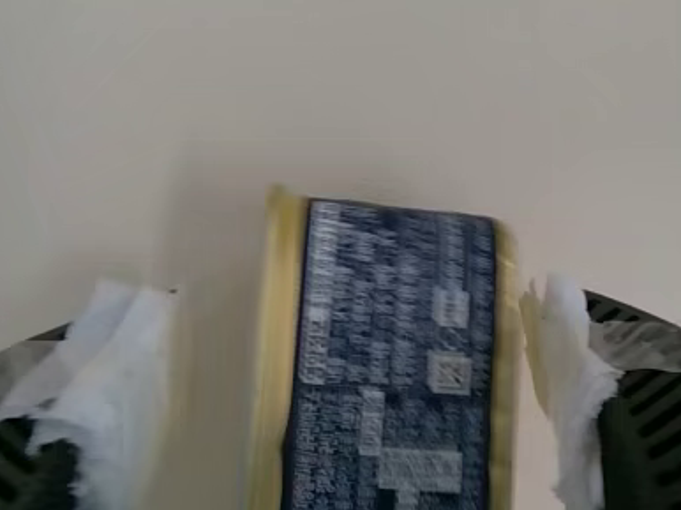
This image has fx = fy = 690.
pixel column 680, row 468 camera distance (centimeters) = 7.8
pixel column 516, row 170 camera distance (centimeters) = 20.6
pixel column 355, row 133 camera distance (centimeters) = 21.0
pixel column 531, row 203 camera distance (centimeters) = 20.4
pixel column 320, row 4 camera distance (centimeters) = 22.1
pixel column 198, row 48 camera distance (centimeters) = 21.6
